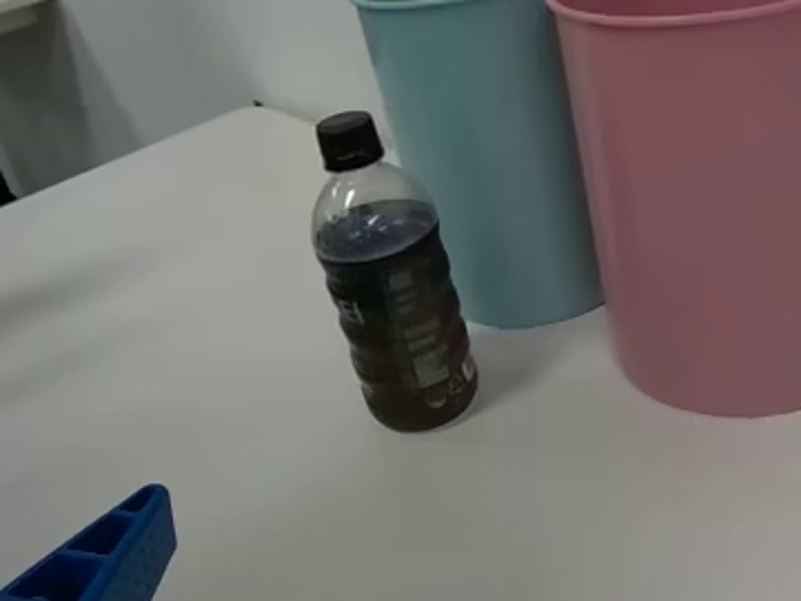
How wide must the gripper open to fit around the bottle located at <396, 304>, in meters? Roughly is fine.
about 0.07 meters
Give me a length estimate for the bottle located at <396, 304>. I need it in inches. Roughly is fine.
about 7 inches
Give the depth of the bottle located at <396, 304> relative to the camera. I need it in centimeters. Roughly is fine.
about 46 centimeters
